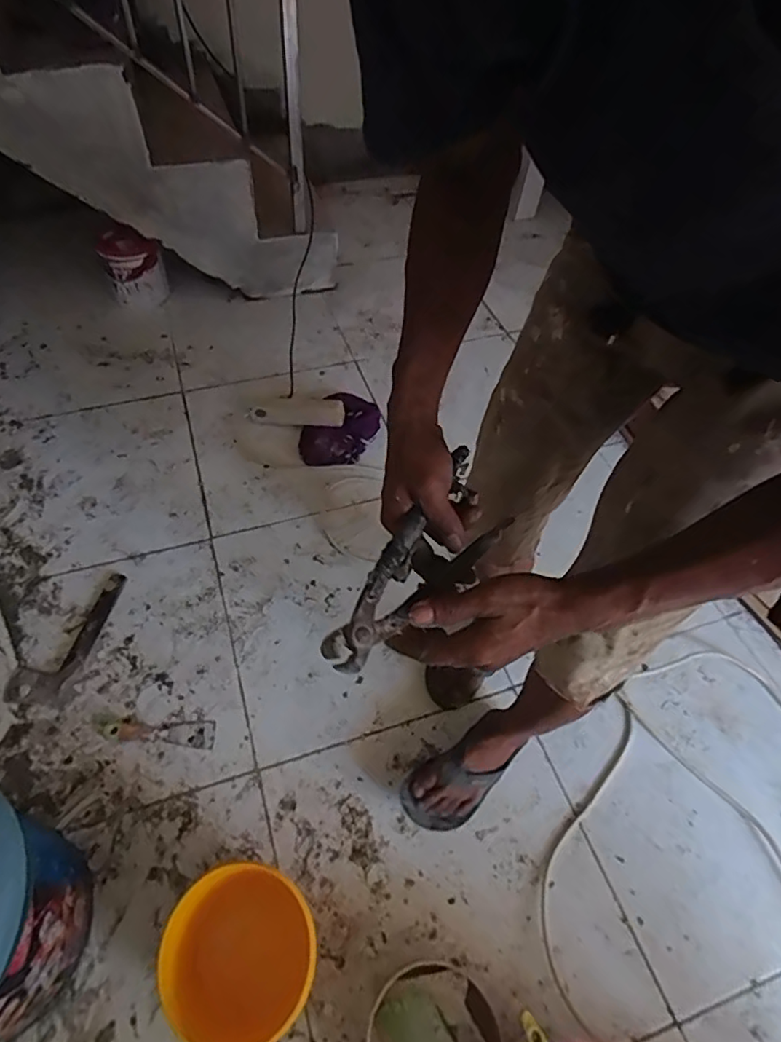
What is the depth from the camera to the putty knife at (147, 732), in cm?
101.8
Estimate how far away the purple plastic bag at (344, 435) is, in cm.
143.7
